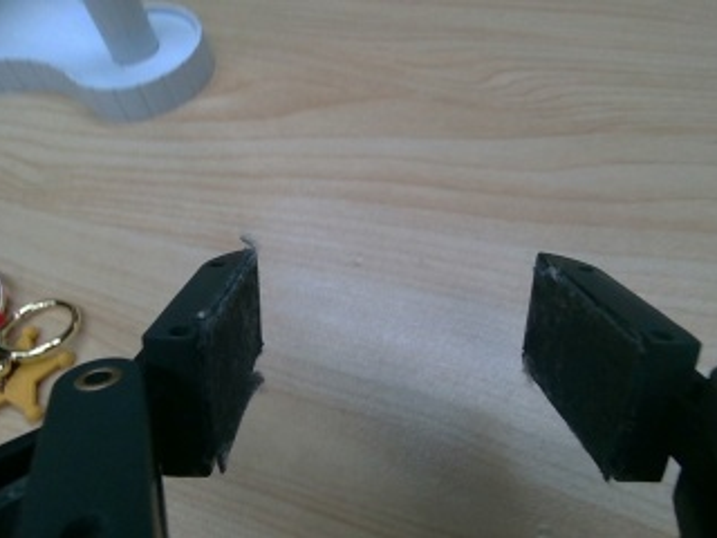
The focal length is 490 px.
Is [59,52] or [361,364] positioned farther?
[59,52]

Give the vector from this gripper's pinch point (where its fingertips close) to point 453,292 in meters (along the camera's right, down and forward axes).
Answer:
(0.020, 0.000, 0.032)

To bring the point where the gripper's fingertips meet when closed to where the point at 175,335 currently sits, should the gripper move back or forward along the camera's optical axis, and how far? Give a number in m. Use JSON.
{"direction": "back", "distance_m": 0.043}

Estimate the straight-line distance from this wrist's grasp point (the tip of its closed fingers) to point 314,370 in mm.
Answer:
36

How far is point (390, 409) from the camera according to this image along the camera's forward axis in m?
0.127

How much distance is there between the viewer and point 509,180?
0.166 meters

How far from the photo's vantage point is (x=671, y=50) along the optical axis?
0.198 m

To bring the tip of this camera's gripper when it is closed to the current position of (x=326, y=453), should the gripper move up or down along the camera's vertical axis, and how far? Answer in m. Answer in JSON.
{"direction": "down", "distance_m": 0.040}

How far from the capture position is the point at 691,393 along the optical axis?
6.8 centimetres

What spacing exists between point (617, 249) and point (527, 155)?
0.045 meters

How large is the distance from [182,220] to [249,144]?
4.0cm

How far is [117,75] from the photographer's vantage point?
0.190 meters

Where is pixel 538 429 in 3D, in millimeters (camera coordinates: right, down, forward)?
(45, 40, 122)

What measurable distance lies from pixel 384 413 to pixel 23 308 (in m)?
0.115

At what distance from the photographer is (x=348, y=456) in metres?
0.121

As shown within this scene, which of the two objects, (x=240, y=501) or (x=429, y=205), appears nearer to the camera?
(x=240, y=501)

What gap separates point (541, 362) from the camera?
0.310 ft

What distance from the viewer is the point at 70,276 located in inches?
6.11

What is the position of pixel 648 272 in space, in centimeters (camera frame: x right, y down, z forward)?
(8.6, 0.1, 14.4)

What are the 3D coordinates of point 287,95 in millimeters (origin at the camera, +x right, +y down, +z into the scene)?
(-29, -70, 197)

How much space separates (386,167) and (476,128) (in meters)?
0.038

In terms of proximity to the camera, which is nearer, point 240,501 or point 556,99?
point 240,501

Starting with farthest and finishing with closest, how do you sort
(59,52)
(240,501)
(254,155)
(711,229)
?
(59,52)
(254,155)
(711,229)
(240,501)

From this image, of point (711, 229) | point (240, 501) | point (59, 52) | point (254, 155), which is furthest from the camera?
point (59, 52)

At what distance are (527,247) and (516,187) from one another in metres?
0.025

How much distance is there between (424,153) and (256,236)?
0.067 metres

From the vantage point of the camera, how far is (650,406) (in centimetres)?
6.9
